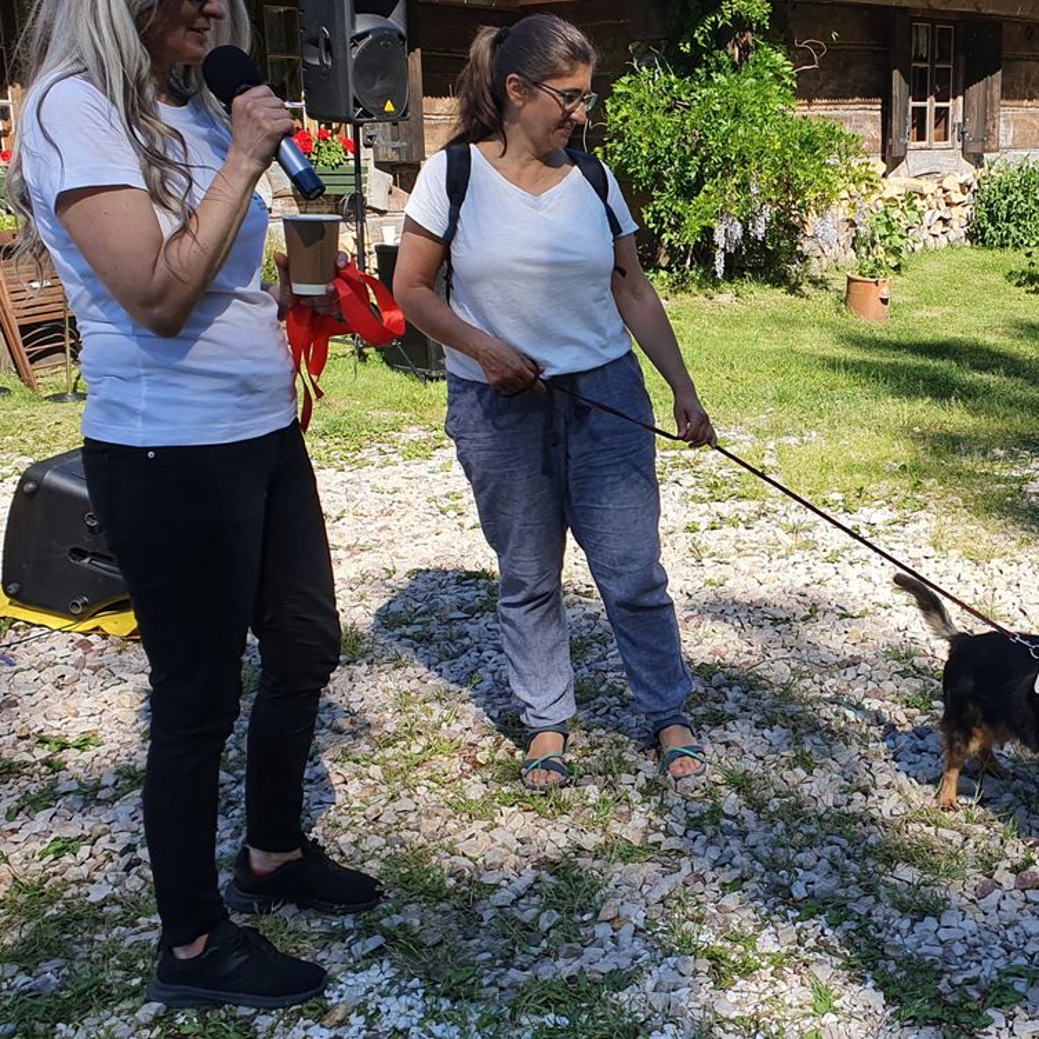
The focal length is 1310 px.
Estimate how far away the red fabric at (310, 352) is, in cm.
281.1
